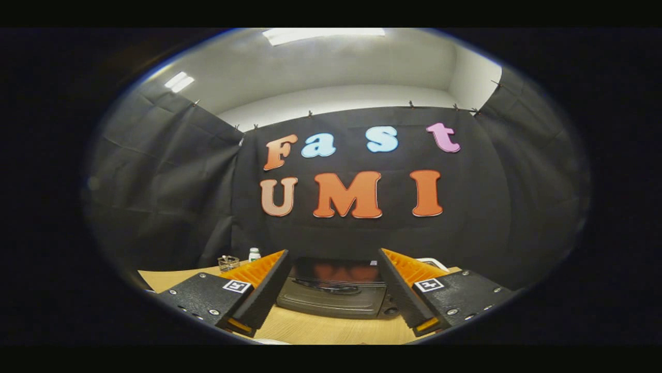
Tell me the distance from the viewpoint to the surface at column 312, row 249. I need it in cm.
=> 89.8 cm
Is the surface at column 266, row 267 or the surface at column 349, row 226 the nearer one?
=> the surface at column 266, row 267
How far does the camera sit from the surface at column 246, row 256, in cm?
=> 101.9 cm
